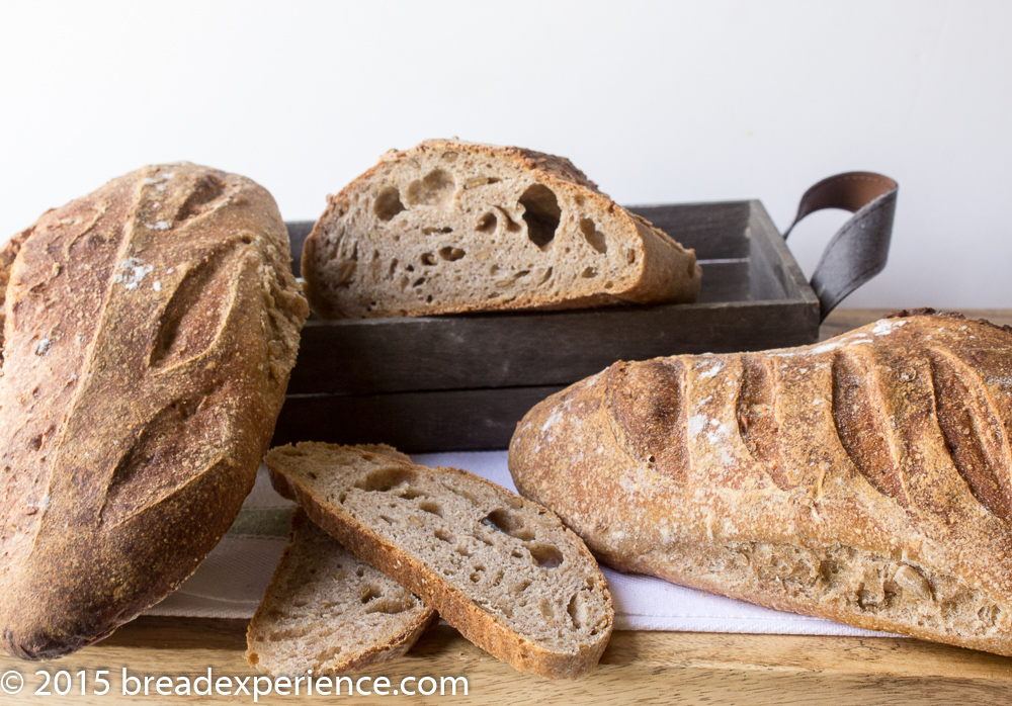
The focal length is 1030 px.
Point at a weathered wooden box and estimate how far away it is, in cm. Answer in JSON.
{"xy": [537, 346], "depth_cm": 43.6}
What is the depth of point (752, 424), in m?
0.349
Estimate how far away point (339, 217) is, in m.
0.449
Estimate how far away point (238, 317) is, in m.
0.374
